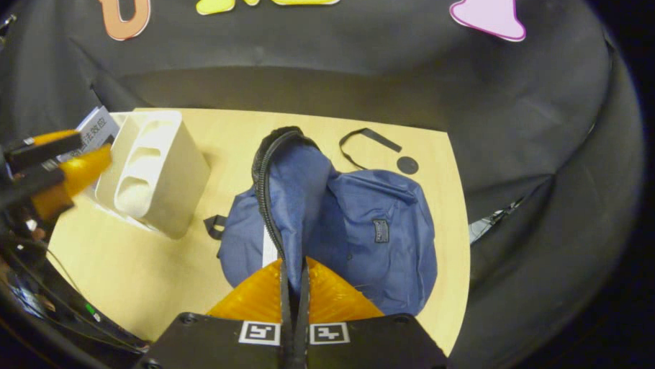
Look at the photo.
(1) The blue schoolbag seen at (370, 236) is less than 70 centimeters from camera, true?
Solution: yep
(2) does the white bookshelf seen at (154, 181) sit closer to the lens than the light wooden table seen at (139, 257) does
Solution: yep
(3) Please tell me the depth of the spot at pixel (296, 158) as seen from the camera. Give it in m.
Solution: around 0.174 meters
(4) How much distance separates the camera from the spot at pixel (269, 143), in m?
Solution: around 0.155 meters
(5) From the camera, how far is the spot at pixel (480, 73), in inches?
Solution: around 14.6 inches
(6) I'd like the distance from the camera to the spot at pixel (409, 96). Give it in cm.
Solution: around 49.3 centimeters
